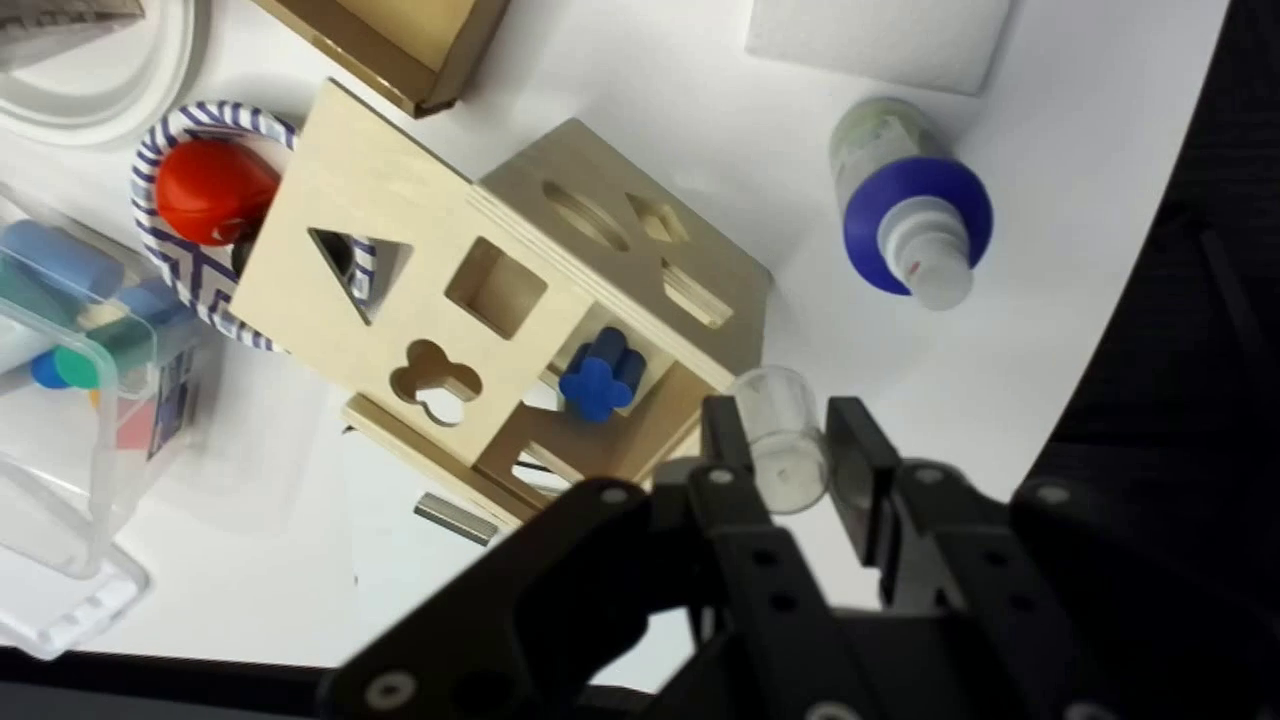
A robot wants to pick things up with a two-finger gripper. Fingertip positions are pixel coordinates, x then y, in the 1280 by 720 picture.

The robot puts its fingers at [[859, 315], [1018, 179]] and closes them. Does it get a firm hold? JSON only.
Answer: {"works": true}

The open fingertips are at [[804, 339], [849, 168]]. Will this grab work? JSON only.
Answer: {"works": false, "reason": "misses"}

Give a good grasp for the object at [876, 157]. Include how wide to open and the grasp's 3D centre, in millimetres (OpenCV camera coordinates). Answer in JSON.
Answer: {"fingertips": [[850, 288], [1012, 209]], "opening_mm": 55, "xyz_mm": [94, -37, 244]}

